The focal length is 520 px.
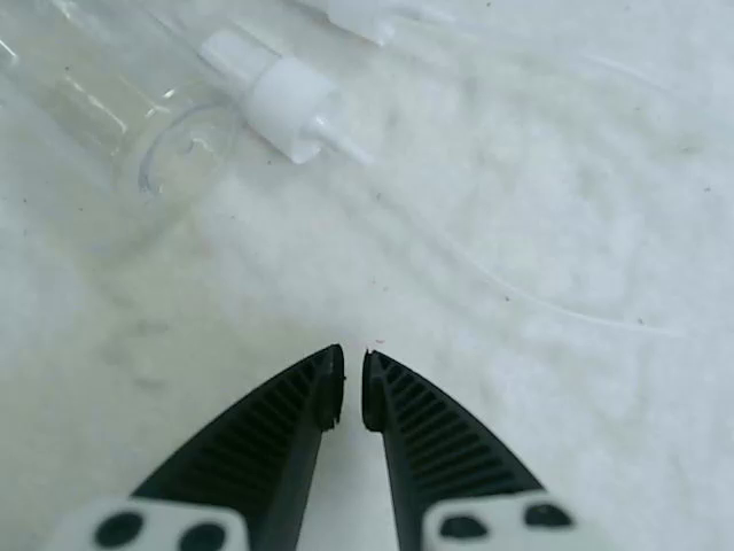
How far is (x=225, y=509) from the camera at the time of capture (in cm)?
7.9

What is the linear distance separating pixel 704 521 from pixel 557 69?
13.0 centimetres

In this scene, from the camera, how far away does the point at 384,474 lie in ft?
0.45

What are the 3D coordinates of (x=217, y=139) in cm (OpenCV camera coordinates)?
(-4.7, -4.0, 15.2)

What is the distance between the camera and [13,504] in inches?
5.45

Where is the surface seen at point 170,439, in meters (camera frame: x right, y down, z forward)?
(-0.056, 0.044, 0.140)

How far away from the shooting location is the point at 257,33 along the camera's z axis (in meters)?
0.16

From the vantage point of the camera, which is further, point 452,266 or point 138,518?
point 452,266

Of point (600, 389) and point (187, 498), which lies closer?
point (187, 498)

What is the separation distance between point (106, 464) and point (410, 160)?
0.12 meters

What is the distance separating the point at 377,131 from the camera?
0.15 meters

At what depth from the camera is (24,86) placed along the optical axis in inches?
6.09

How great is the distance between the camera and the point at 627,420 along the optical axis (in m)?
0.14

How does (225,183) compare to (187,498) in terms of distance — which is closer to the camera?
(187,498)

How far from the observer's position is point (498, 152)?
150mm

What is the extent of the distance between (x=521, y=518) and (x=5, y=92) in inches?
7.09

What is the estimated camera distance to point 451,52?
0.508 feet

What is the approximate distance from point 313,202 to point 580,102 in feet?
0.27

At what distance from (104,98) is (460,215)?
0.11 metres

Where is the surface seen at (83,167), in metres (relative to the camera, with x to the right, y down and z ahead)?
(-0.087, -0.032, 0.152)

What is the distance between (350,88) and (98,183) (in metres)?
0.08
